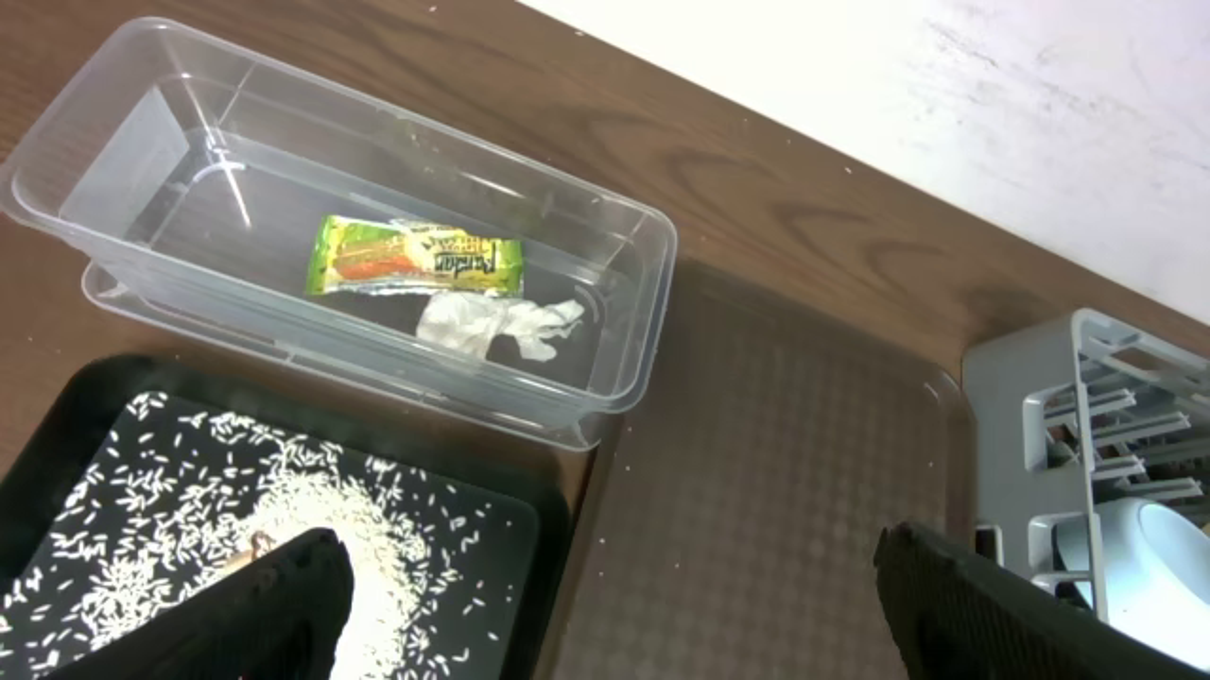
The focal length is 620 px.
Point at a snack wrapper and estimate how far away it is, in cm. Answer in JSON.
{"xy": [405, 255], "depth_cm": 40.9}
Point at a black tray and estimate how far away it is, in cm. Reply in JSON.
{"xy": [123, 376], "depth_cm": 34.6}
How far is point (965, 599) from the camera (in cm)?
7.9
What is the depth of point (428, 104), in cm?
48.0
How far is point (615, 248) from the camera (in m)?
0.422
